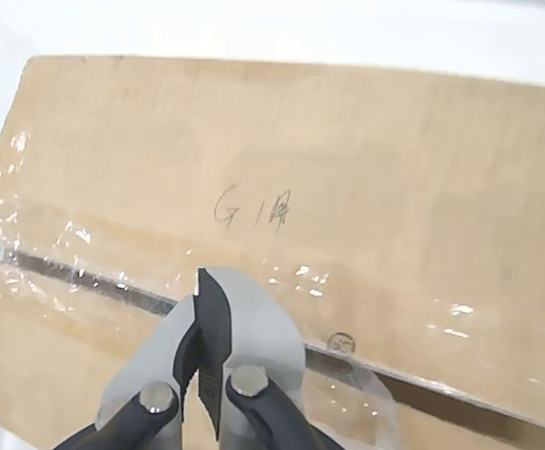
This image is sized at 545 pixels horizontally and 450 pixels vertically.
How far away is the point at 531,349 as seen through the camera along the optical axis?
130 millimetres

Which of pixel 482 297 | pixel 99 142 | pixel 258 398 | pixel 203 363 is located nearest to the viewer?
pixel 258 398

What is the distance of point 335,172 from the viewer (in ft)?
0.488

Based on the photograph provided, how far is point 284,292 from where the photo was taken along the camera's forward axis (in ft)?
0.465

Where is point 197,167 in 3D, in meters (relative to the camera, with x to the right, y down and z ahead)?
(-0.033, -0.022, 0.162)

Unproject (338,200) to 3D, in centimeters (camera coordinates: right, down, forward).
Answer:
(2.3, -0.6, 14.6)

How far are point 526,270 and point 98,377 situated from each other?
19.0cm

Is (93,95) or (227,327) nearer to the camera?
(227,327)

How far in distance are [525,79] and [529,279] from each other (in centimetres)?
24.1

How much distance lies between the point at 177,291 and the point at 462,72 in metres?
0.291

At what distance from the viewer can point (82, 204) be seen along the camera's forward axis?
17.8 centimetres

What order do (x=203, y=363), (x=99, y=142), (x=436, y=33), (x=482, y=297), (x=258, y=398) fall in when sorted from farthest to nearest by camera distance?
(x=436, y=33) → (x=99, y=142) → (x=482, y=297) → (x=203, y=363) → (x=258, y=398)

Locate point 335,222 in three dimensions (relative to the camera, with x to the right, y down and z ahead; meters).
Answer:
(0.022, 0.002, 0.144)

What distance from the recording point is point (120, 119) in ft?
0.592

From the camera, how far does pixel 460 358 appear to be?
0.437ft

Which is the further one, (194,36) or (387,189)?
(194,36)

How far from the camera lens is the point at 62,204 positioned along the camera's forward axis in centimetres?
18.6

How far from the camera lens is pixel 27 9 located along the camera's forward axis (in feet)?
1.467

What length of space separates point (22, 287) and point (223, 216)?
0.425ft

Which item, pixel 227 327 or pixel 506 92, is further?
pixel 506 92

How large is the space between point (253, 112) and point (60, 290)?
0.133 m

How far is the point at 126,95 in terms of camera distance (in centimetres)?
18.4

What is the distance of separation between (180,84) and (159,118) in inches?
0.75
